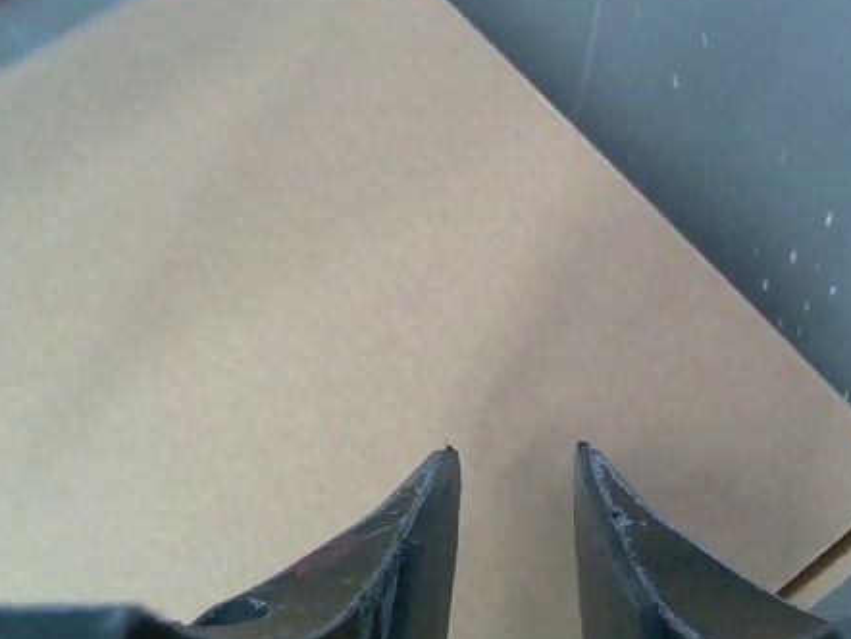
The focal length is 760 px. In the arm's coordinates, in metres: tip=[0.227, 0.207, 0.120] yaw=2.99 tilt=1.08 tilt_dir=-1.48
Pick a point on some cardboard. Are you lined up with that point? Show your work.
Cardboard: at (262, 241)
Spot straight below the gripper: (552, 466)
Error right in the picture ≈ -0.076 m
Error up in the picture ≈ 0.058 m
Picture right, in the arm's axes = (cos(yaw), sin(yaw)) = (cos(2.99), sin(2.99)) = (-0.989, 0.151)
Picture up, in the arm's axes = (-sin(yaw), cos(yaw)) = (-0.151, -0.989)
Move = error right × picture right + error up × picture up = -0.076 × (-0.989, 0.151) + 0.058 × (-0.151, -0.989) = (0.066, -0.069) m
Target = tip + move = (0.227, 0.207) + (0.066, -0.069) = (0.293, 0.138) m
Length of the move = √(0.066² + (-0.069)²) = 0.095 m
Lined up (within 0.02 m)? 0.095 ≥ 0.02, so no
